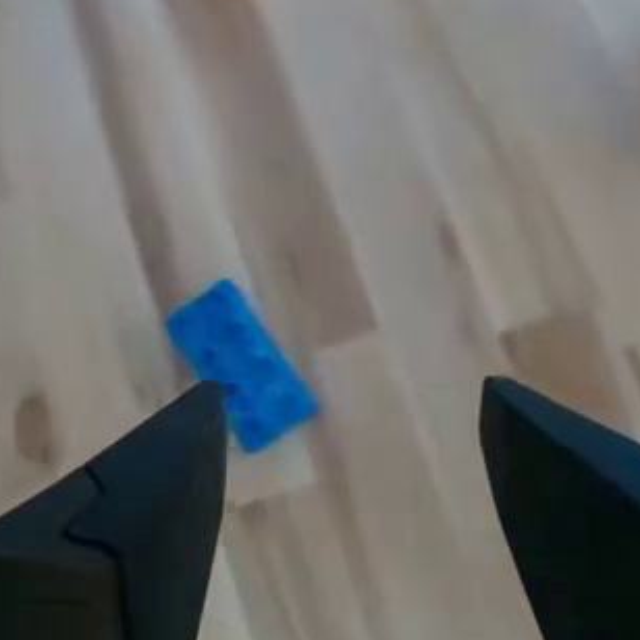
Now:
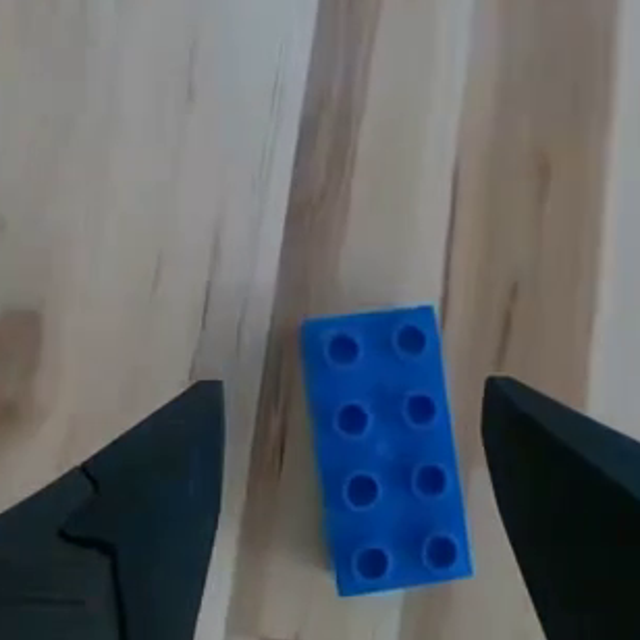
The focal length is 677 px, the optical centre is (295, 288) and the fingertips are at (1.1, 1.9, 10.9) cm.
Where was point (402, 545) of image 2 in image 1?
[267, 408]
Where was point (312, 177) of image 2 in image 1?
[149, 242]
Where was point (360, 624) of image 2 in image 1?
[285, 470]
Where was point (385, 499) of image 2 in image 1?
[247, 390]
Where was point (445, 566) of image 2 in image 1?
[298, 407]
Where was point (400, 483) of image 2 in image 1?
[252, 377]
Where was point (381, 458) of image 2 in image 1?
[236, 371]
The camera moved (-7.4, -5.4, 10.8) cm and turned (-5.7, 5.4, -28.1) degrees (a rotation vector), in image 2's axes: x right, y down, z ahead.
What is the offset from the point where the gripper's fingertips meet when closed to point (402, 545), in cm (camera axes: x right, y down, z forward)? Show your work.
In image 1: (267, 408)
Lens distortion: small
With the camera's turn undone = (267, 408) rotated by (5.7, -5.4, 28.1) degrees = (168, 301)
Disparity in y = 301 - 545 = -244 px
Pixels from centre = 301 - 288 = 13 px
Depth = (focal length * move down - pixels from centre * move ahead) / disparity = (677 * (-5.4) - 13 * 10.8) / (-244) = (-3655.8 - 140.4) / (-244) = -3796.2 / (-244) = 15.6 cm
Right of the camera = (x - centre x) * depth / focal length = (402 - 295) * 15.6 / 677 = 2.5 cm
Down from the camera = (y - centre y) * depth / focal length = (545 - 288) * 15.6 / 677 = 5.9 cm
From the fingertips = (right, down, depth) - fingertips = (2.5, 5.9, 15.6) - (1.1, 1.9, 10.9) = (1.4, 4.0, 4.7) cm
Would the fingertips close on that exact spot? no
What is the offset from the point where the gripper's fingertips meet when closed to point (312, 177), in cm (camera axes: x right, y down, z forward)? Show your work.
In image 1: (149, 242)
Lens distortion: small
With the camera's turn undone = (149, 242) rotated by (5.7, -5.4, 28.1) degrees = (138, 92)
Disparity in x = 138 - 312 = -174 px
Pixels from centre = 138 - 295 = -157 px
Depth = (focal length * move right - pixels from centre * move ahead) / disparity = (677 * (-7.4) - (-157) * 10.8) / (-174) = (-5009.8 - (-1695.6)) / (-174) = -3314.2 / (-174) = 19.0 cm
Right of the camera = (x - centre x) * depth / focal length = (312 - 295) * 19.0 / 677 = 0.5 cm
Down from the camera = (y - centre y) * depth / focal length = (177 - 288) * 19.0 / 677 = -3.1 cm
From the fingertips = (right, down, depth) - fingertips = (0.5, -3.1, 19.0) - (1.1, 1.9, 10.9) = (-0.6, -5.0, 8.1) cm
Would the fingertips close on that exact spot? no
